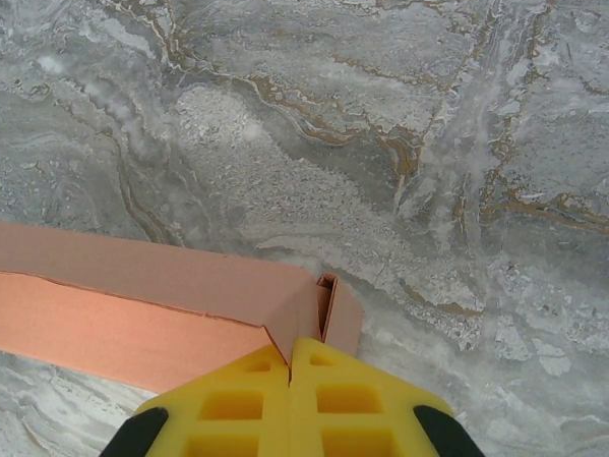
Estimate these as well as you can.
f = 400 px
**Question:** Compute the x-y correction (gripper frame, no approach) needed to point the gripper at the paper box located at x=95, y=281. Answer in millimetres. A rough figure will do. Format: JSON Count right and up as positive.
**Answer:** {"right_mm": -54, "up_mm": 8}

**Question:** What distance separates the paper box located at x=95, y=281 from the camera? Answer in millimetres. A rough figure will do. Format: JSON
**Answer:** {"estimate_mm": 110}

